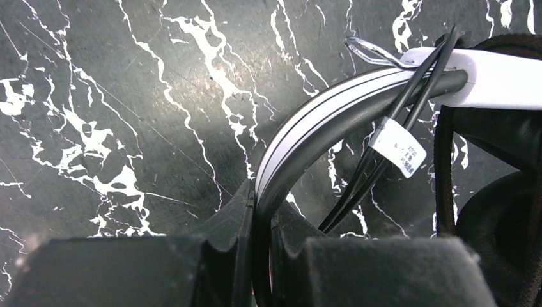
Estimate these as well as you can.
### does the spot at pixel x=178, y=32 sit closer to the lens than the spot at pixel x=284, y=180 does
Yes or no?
No.

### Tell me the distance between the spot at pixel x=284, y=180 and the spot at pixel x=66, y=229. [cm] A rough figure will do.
18

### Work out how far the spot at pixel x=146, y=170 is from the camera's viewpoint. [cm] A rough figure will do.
20

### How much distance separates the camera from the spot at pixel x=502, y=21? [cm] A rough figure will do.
24

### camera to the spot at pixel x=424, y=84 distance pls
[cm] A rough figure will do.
9

